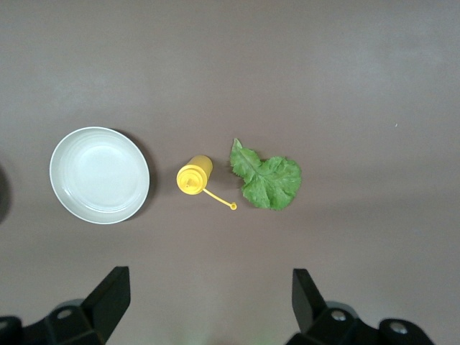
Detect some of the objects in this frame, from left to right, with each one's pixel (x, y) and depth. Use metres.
1. white plate: [98, 174], 0.567 m
2. yellow squeeze bottle: [192, 178], 0.421 m
3. green lettuce leaf: [272, 183], 0.560 m

